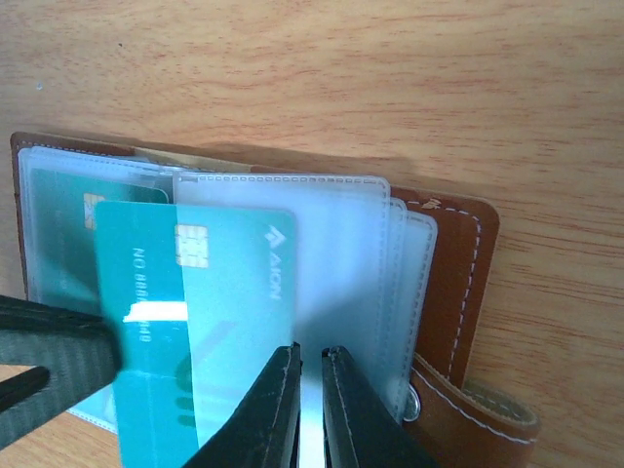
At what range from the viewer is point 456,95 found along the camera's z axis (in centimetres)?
7.8

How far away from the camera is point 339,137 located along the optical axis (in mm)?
90

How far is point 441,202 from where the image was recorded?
8.1cm

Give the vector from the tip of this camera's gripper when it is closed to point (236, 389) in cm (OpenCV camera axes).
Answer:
(-2.0, 0.8, 0.5)

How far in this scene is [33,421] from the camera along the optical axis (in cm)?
9.6

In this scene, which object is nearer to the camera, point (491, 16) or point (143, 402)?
point (491, 16)

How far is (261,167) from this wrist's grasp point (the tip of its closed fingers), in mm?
52

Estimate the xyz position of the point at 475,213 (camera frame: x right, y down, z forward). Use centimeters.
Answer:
(3.4, -0.4, 7.8)

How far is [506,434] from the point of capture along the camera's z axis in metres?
0.074

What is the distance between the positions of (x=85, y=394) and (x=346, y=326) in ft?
0.245

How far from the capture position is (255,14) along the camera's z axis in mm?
94

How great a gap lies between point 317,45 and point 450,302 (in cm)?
6.6

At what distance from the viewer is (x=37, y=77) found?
0.132 meters

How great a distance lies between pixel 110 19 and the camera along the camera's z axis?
0.113 meters

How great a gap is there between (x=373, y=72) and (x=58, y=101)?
4.30 inches

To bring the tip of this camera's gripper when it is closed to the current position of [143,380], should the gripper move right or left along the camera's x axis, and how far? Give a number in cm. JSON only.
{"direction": "left", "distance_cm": 4.8}

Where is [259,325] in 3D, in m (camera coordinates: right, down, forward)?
(-0.012, 0.023, 0.094)

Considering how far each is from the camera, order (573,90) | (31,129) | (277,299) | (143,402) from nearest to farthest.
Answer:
(573,90)
(277,299)
(143,402)
(31,129)

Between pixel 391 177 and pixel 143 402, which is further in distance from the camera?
pixel 143 402

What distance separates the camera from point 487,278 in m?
0.081

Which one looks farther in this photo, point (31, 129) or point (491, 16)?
point (31, 129)

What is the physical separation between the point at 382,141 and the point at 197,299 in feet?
0.197

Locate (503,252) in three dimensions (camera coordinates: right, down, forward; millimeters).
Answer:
(41, 4, 80)

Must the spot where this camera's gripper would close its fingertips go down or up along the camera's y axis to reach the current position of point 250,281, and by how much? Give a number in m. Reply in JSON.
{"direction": "up", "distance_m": 0.022}

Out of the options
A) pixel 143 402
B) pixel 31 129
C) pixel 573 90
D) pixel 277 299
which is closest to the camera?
pixel 573 90
